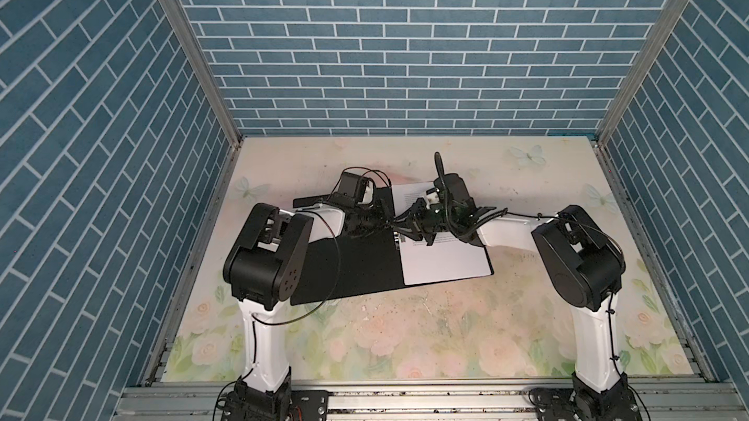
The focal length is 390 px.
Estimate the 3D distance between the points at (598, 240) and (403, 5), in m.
0.693
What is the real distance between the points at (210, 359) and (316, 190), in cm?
47.4
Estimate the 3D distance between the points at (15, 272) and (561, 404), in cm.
94.4
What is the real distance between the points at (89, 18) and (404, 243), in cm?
78.5
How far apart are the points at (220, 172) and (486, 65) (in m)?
0.865
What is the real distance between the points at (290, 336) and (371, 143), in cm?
61.3
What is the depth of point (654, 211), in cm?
103.5
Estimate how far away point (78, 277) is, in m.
0.665
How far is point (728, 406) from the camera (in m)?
0.775
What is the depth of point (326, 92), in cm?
115.3
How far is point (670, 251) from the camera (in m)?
0.974
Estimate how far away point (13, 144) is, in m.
0.556
